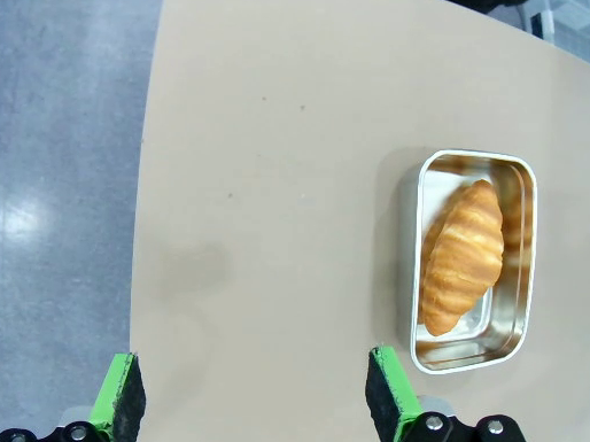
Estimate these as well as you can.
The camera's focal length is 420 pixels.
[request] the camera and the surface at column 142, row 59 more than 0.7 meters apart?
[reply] yes
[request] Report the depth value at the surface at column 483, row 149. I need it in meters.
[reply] 0.382
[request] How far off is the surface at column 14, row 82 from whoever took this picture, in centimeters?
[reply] 107.0
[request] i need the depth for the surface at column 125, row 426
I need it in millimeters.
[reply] 101
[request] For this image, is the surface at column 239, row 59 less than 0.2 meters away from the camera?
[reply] no
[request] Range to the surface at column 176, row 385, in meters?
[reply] 0.341
